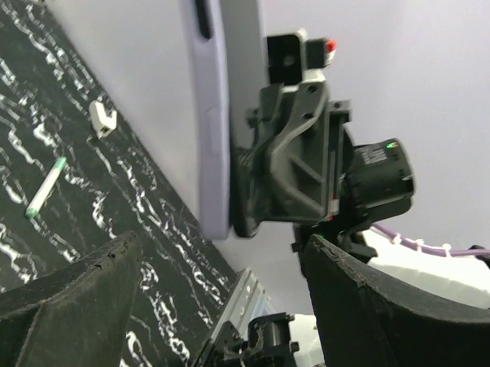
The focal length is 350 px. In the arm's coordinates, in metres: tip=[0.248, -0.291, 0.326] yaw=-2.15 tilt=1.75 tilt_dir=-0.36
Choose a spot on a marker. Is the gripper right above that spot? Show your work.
Marker: pixel (45, 187)
Going straight down, the gripper lands at: (221, 240)
Error right in the image ≈ -0.036 m
Error up in the image ≈ 0.287 m
Image right, in the arm's axes = (cos(yaw), sin(yaw)) = (cos(-2.15), sin(-2.15)) = (-0.547, -0.837)
Image up, in the arm's axes = (-sin(yaw), cos(yaw)) = (0.837, -0.547)
Move = error right × image right + error up × image up = -0.036 × (-0.547, -0.837) + 0.287 × (0.837, -0.547) = (0.260, -0.127) m
New position = tip + move = (0.248, -0.291) + (0.260, -0.127) = (0.508, -0.418) m
Length of the move = √(0.260² + (-0.127)²) = 0.289 m
Lined up (within 0.02 m)? 0.289 ≥ 0.02, so no
